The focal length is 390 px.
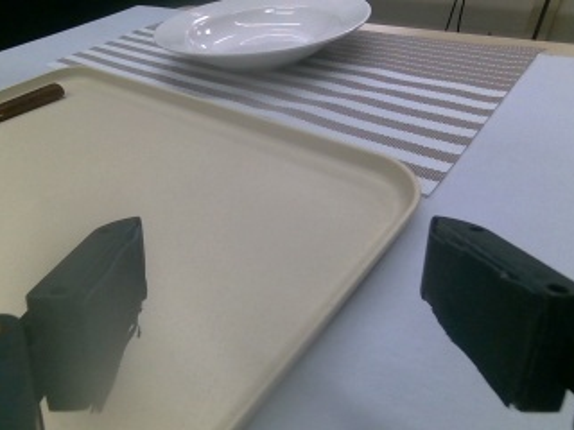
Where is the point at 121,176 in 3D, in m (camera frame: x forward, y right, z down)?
(0.238, -0.105, -0.024)

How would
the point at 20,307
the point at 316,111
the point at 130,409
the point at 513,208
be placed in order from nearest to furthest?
the point at 130,409, the point at 20,307, the point at 513,208, the point at 316,111

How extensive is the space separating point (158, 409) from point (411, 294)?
107 millimetres

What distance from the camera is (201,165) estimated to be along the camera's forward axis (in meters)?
0.242

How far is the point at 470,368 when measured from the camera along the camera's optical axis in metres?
0.142

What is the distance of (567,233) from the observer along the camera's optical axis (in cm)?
18.9

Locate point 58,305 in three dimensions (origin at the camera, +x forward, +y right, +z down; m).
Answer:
(0.060, -0.038, 0.015)

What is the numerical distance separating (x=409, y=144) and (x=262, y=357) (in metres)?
0.170

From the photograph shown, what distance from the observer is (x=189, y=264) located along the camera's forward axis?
0.180m

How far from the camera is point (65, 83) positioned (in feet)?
1.208

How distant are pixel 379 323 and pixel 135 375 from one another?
0.095 metres

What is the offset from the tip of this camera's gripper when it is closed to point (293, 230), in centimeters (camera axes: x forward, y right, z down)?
(8.1, 0.5, 0.1)

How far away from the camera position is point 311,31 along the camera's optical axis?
0.412 m

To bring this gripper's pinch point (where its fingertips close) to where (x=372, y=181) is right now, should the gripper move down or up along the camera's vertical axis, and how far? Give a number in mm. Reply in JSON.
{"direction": "up", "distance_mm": 25}

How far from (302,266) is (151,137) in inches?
6.43

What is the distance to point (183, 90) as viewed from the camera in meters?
0.342

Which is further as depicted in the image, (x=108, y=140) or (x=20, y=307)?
(x=108, y=140)

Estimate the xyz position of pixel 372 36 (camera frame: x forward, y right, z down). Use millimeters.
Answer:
(415, 88, -186)

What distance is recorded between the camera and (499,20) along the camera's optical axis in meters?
1.311

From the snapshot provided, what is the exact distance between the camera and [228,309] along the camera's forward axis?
6.29 inches

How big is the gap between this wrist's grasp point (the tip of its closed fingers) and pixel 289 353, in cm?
4.9

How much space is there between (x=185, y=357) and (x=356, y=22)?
31.6cm

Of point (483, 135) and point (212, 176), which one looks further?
point (483, 135)

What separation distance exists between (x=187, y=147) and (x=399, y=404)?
0.644ft

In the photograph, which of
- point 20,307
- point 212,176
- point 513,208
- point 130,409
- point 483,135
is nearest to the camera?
point 130,409

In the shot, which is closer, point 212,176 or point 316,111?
point 212,176

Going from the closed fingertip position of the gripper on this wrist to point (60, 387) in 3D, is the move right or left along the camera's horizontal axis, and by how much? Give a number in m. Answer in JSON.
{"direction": "left", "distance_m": 0.037}
